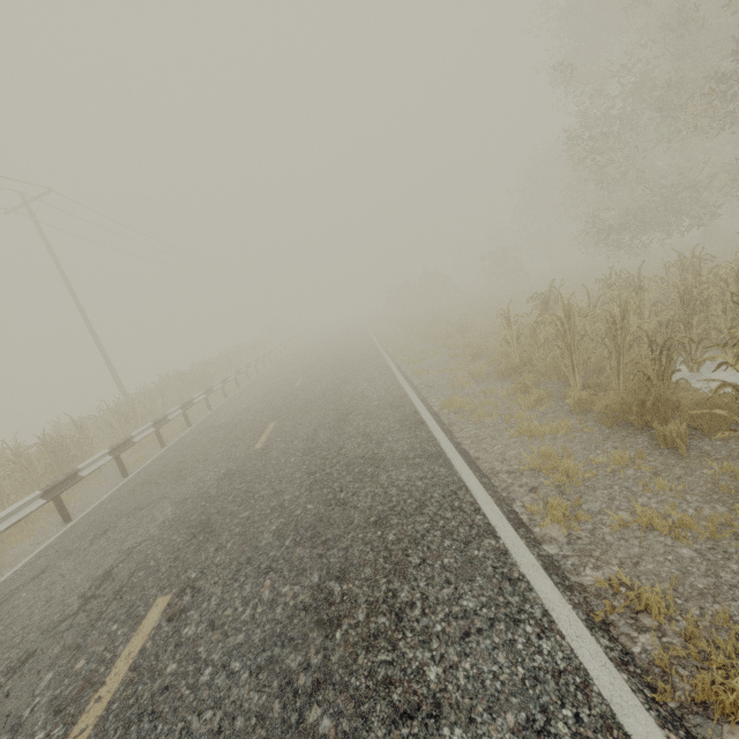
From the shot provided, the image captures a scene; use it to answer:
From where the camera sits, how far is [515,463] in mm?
5047

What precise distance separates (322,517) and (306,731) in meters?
2.36

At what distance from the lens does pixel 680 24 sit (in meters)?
10.4

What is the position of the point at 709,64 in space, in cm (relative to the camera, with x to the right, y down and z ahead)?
(1029, -924, 1118)

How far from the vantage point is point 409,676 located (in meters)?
2.49

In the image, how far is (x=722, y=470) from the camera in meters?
3.76

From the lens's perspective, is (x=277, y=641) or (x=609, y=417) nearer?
(x=277, y=641)

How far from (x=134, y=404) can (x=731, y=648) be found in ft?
52.4

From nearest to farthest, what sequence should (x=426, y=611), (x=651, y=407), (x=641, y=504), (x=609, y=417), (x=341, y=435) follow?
1. (x=426, y=611)
2. (x=641, y=504)
3. (x=651, y=407)
4. (x=609, y=417)
5. (x=341, y=435)

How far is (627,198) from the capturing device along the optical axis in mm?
14812

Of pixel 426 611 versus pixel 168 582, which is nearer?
pixel 426 611

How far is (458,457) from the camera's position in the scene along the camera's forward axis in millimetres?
5332

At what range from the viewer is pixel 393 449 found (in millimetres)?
6105

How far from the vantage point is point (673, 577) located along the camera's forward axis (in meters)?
2.77

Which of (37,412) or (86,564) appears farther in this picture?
(37,412)

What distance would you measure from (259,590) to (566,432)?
15.0 feet

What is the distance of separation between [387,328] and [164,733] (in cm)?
2478

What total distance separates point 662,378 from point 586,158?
1241 centimetres

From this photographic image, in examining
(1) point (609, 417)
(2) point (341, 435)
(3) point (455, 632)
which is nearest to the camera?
(3) point (455, 632)

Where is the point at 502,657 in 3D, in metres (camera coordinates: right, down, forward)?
(0.89, 1.92, 2.47)

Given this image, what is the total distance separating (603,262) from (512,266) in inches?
246

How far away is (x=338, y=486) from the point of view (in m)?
5.32

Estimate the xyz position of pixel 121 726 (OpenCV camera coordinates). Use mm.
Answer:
(-1790, 2582, 2670)
